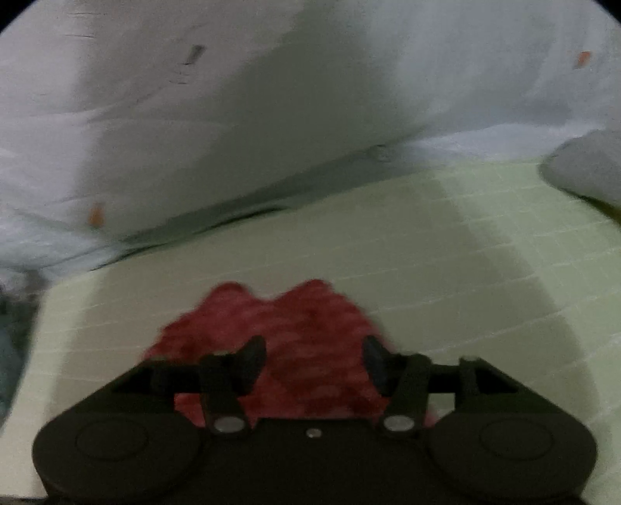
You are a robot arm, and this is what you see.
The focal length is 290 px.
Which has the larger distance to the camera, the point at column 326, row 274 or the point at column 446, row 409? point at column 326, row 274
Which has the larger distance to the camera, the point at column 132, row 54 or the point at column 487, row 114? point at column 487, row 114
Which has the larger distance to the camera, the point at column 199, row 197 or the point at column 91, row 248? point at column 91, row 248
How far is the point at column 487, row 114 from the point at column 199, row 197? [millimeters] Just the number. 431
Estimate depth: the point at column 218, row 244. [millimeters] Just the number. 366
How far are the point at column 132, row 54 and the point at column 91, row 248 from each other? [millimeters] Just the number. 391
